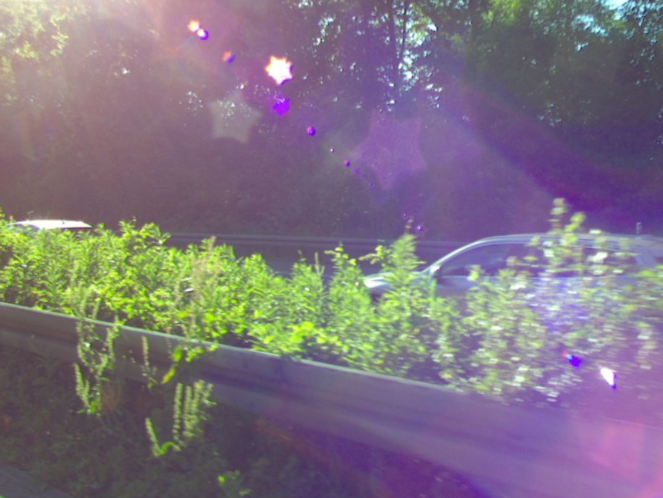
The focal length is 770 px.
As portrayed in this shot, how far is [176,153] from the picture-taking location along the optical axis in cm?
3427

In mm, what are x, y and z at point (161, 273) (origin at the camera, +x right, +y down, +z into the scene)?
(-1437, 189, 6657)

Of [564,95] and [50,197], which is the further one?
[50,197]

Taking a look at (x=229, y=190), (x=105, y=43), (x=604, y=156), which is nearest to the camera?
(x=604, y=156)

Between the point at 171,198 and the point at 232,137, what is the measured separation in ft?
12.3

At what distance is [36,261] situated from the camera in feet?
24.0

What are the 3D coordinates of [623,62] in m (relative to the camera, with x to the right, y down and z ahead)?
(9.54, -5.90, 24.22)

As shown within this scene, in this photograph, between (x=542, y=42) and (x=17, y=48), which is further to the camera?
(x=17, y=48)

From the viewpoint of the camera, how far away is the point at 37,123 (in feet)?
156

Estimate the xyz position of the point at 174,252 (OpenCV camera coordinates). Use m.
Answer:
(-1.34, 0.02, 6.70)

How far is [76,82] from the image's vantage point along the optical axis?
1458 inches

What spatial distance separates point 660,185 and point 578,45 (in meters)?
4.33

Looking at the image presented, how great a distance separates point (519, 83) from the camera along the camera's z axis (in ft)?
65.5

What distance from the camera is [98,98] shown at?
3824 centimetres

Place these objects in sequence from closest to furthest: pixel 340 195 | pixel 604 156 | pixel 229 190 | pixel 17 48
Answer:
pixel 604 156
pixel 340 195
pixel 229 190
pixel 17 48

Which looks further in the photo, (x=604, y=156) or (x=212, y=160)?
(x=212, y=160)

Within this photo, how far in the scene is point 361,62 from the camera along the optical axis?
144 feet

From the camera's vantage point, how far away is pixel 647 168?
1893 cm

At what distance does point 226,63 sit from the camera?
33245mm

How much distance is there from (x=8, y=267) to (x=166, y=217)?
27.6m

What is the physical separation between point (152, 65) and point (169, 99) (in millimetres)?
4167

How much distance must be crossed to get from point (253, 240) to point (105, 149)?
59.3 ft

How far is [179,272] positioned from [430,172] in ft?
59.4
